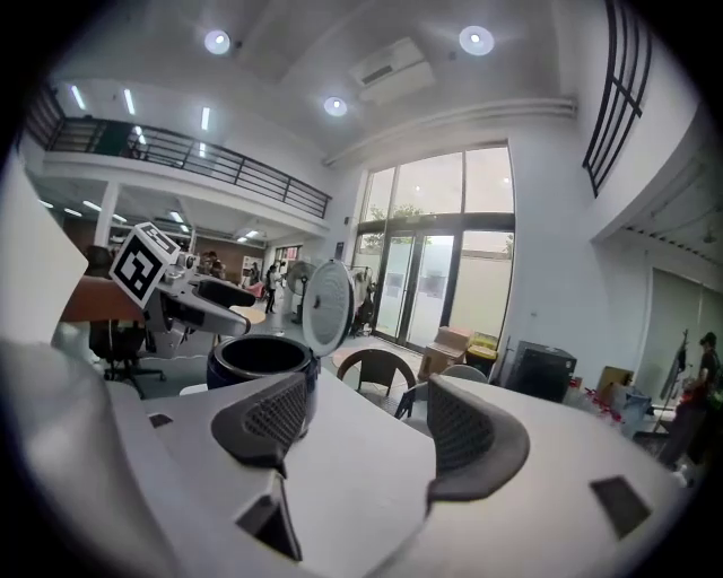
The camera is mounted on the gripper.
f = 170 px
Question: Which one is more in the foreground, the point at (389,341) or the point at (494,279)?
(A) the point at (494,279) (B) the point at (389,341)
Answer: A

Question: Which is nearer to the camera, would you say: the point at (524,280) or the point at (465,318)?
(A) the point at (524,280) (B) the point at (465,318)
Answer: A

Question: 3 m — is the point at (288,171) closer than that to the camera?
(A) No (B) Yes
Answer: A

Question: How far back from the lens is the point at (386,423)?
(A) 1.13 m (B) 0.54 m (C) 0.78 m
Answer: B

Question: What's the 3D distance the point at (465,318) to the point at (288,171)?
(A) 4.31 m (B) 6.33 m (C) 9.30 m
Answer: B

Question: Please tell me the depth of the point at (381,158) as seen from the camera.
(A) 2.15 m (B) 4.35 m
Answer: B

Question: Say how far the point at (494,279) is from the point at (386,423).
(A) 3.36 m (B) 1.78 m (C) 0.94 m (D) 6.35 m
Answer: A

